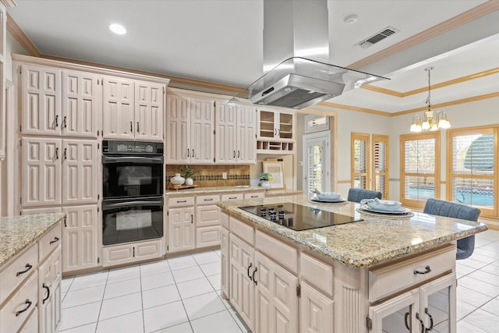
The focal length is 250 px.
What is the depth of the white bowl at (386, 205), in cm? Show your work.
Opposite edges: (366, 203), (401, 206)
True span ≈ 26.7 cm
Apparent span = √((401 - 366)² + (206 - 203)²) = 35 px
Distance = focal length × true span / apparent span = 250 × 26.7 / 35 = 190.7 cm
